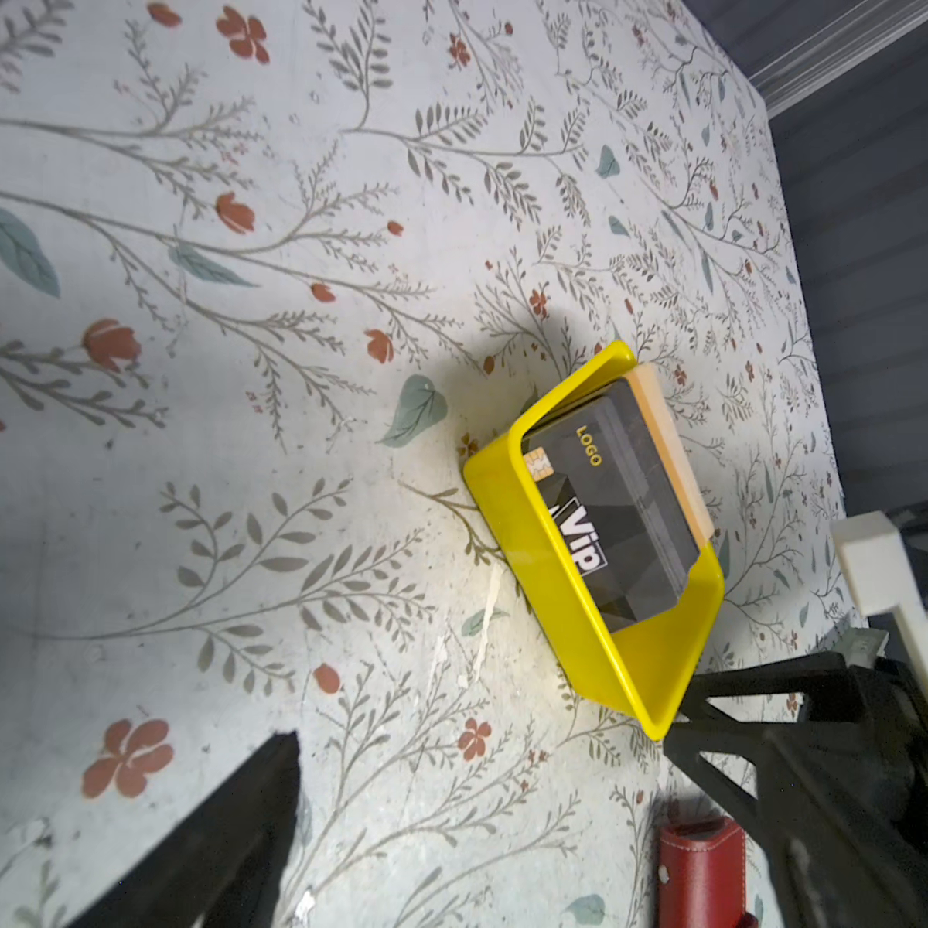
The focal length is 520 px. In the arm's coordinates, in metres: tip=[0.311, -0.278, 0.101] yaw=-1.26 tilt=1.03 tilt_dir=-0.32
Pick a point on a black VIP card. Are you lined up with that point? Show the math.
Black VIP card: at (612, 515)
Going straight down, the gripper lands at: (315, 718)
Gap right in the image ≈ 0.093 m
Gap up in the image ≈ 0.063 m
Image right, in the arm's axes = (cos(yaw), sin(yaw)) = (cos(-1.26), sin(-1.26)) = (0.306, -0.952)
Image up, in the arm's axes = (-sin(yaw), cos(yaw)) = (0.952, 0.306)
Move = gap right * image right + gap up * image up = 0.093 * (0.306, -0.952) + 0.063 * (0.952, 0.306) = (0.088, -0.069) m
Goal = tip + move = (0.311, -0.278) + (0.088, -0.069) = (0.399, -0.347) m
Length of the move = sqrt(0.088^2 + (-0.069)^2) = 0.112 m
Lined up (within 0.02 m)? 0.112 >= 0.02, so no
